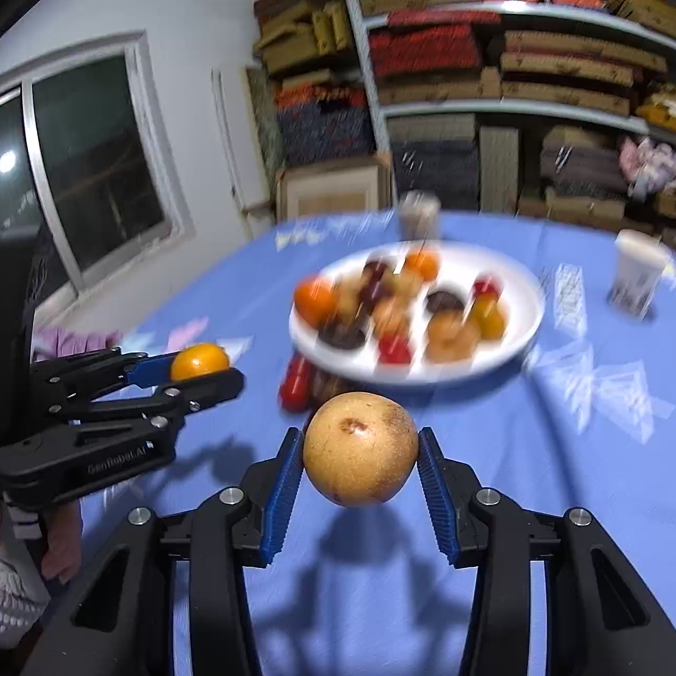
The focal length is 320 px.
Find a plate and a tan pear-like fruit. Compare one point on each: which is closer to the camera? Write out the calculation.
Plate: pixel (526, 333), depth ≈ 24.5 cm
Tan pear-like fruit: pixel (360, 455), depth ≈ 10.2 cm
Compare the depths: 10.2 < 24.5
Closer to the camera: tan pear-like fruit
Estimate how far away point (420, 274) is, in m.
0.366
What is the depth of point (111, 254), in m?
1.005
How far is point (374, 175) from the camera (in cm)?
125.0
